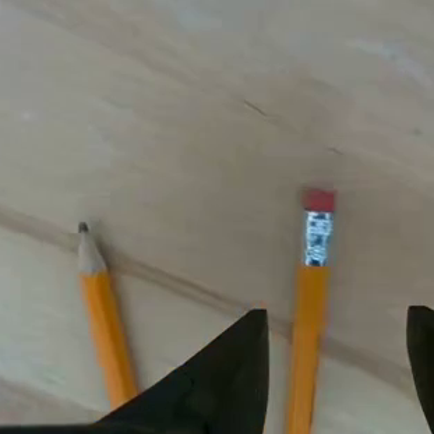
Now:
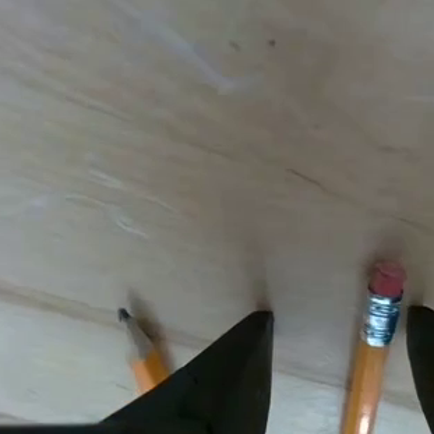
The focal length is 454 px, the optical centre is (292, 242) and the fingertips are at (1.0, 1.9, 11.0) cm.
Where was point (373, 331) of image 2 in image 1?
[310, 252]
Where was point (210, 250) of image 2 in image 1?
[165, 171]
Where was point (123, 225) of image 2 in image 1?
[95, 142]
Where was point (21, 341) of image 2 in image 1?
out of view
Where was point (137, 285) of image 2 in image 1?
[98, 200]
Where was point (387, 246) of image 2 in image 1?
[318, 171]
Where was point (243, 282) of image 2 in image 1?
[191, 203]
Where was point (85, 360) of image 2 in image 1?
[38, 285]
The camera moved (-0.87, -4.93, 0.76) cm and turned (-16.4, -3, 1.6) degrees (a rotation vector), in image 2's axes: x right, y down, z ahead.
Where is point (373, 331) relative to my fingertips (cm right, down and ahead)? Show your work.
Same point in image 1: (310, 252)
Lens distortion: small
Without the rotation = (310, 252) rotated by (16.4, 3, -1.6) degrees = (334, 118)
Parallax in y = 118 - 331 = -213 px
Pixels from centre = 118 - 242 = -124 px
Depth = (focal length * move down - pixels from centre * move ahead) / parallax = (454 * (-4.93) - (-124) * 0.76) / (-213) = (-2238.22 - (-94.24)) / (-213) = -2143.98 / (-213) = 10.1 cm
Right of the camera = (x - centre x) * depth / focal length = (373 - 292) * 10.1 / 454 = 1.8 cm
Down from the camera = (y - centre y) * depth / focal length = (331 - 242) * 10.1 / 454 = 2.0 cm
From the fingertips = (right, down, depth) - fingertips = (1.8, 2.0, 10.1) - (1.0, 1.9, 11.0) = (0.8, 0.1, -0.9) cm
Between the fingers? yes
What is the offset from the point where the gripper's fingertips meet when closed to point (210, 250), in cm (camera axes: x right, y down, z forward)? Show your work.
Same point in image 1: (165, 171)
Lens distortion: small
Without the rotation = (165, 171) rotated by (16.4, 3, -1.6) degrees = (176, 33)
Parallax in y = 33 - 250 = -217 px
Pixels from centre = 33 - 242 = -209 px
Depth = (focal length * move down - pixels from centre * move ahead) / parallax = (454 * (-4.93) - (-209) * 0.76) / (-217) = (-2238.22 - (-158.84)) / (-217) = -2079.38 / (-217) = 9.6 cm
Right of the camera = (x - centre x) * depth / focal length = (210 - 292) * 9.6 / 454 = -1.7 cm
Down from the camera = (y - centre y) * depth / focal length = (250 - 242) * 9.6 / 454 = 0.2 cm
From the fingertips = (right, down, depth) - fingertips = (-1.7, 0.2, 9.6) - (1.0, 1.9, 11.0) = (-2.7, -1.7, -1.4) cm
Between the fingers? no
